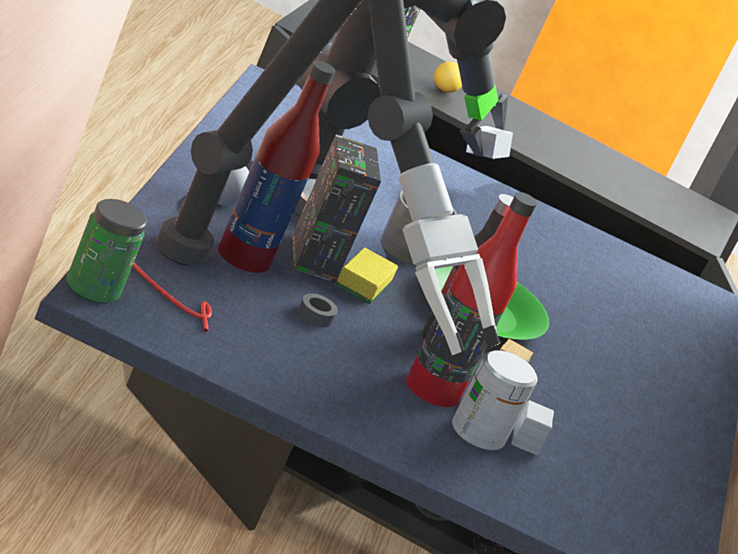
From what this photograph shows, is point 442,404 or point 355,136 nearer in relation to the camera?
point 442,404

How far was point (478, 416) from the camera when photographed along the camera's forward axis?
2671 mm

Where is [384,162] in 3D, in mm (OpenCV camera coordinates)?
(24, -178, 3307)

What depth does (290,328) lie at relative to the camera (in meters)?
2.765

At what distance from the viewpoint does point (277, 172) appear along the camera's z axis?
2.776 meters

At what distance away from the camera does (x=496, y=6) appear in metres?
3.117

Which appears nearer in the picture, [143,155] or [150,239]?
[150,239]

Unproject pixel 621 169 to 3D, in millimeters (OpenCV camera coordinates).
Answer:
(464, -196, 3890)

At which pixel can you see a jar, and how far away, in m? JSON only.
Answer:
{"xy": [107, 251], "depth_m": 2.591}

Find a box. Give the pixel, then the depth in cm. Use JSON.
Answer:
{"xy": [336, 208], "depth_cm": 285.6}

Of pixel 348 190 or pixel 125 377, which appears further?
pixel 125 377

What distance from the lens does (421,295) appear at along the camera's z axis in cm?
298.4

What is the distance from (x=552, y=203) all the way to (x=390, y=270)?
1.146 metres

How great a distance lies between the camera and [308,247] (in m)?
2.884

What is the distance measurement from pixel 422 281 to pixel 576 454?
15.61 inches

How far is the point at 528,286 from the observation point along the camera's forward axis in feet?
10.293

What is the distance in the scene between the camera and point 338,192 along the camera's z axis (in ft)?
9.328

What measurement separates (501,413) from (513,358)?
7.5cm

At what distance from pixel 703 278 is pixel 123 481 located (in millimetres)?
1129
